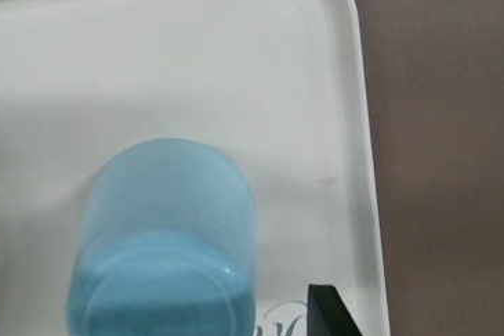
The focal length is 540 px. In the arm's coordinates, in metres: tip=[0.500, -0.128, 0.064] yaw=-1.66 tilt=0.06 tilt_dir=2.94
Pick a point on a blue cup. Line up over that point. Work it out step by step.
Blue cup: at (159, 275)
Spot straight below the gripper: (151, 297)
Error right in the image ≈ 0.004 m
Error up in the image ≈ 0.015 m
Image right, in the arm's axes = (cos(yaw), sin(yaw)) = (cos(-1.66), sin(-1.66)) = (-0.089, -0.996)
Image up, in the arm's axes = (-sin(yaw), cos(yaw)) = (0.996, -0.089)
Move = error right × image right + error up × image up = 0.004 × (-0.089, -0.996) + 0.015 × (0.996, -0.089) = (0.015, -0.005) m
Goal = tip + move = (0.500, -0.128) + (0.015, -0.005) = (0.515, -0.133) m
Distance to move = √(0.015² + (-0.005)²) = 0.016 m
Already lined up (within 0.02 m)? 0.016 < 0.02, so yes
